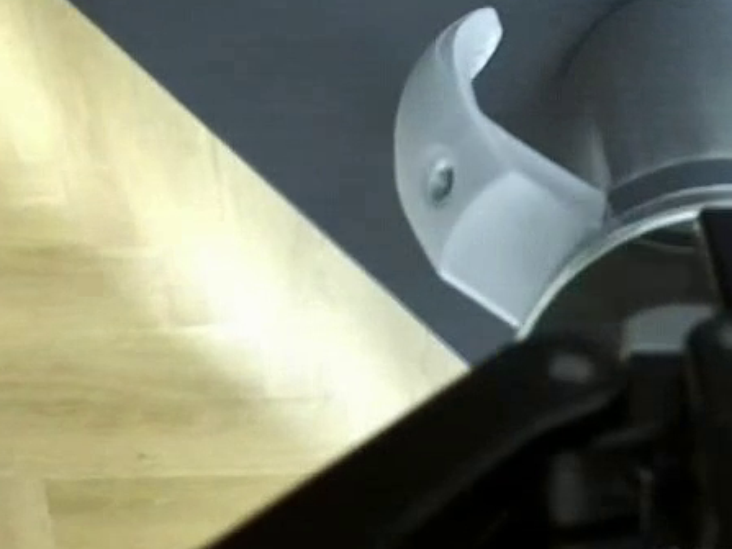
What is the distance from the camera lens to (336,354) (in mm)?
1335

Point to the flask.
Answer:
(714, 87)

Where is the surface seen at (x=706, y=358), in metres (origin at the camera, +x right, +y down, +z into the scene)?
(0.035, 0.009, 0.121)

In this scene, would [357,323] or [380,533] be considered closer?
[380,533]

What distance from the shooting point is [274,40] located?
1.443ft

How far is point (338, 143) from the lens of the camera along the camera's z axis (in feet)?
1.476

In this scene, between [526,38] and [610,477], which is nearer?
[610,477]

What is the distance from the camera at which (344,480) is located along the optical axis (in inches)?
4.19

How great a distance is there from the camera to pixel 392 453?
0.359ft

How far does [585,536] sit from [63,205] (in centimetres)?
126.0

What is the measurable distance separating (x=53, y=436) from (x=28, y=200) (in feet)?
0.911

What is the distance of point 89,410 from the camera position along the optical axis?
1.422 meters

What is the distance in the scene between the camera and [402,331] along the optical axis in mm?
1309

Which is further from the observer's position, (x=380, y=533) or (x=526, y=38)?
(x=526, y=38)

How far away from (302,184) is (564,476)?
35.0 centimetres

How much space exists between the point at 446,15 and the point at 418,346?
90.5 cm

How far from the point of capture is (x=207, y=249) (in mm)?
1320

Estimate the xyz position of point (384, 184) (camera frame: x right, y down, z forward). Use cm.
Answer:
(0.7, -3.4, 45.2)
